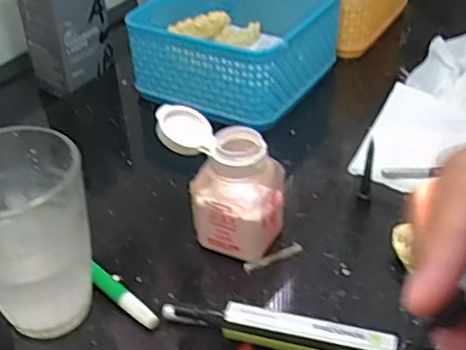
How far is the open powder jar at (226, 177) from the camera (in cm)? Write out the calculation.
Edge pixels: (185, 106), (247, 262)
Actual size ~ 9.5 cm
Size in the image = sqrt((247 - 185)**2 + (262 - 106)**2) = 168 px
Focal length ~ 600 px
Distance = focal length * actual size / size in the image = 600 * 9.5 / 168 = 33.9 cm
